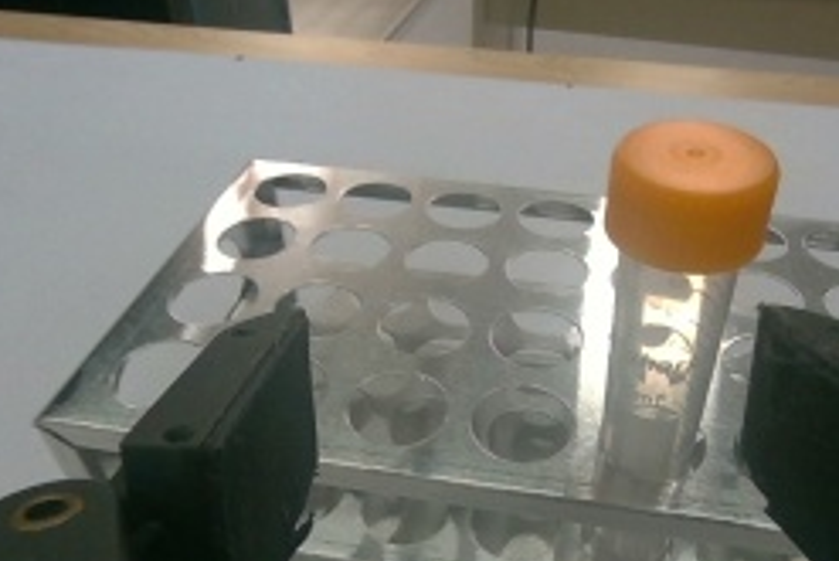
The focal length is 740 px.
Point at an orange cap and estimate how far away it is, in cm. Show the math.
Position in the image: (691, 168)
Endpoints: (609, 197), (772, 197)
Size in pixels = 772 − 609 = 163 px
Real size ≈ 1.9 cm
Depth = focal length × real size / size in pixels = 740 × 1.9 / 163 = 8.6 cm
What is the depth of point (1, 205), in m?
0.323
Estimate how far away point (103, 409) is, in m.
0.135
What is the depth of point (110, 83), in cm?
41.9
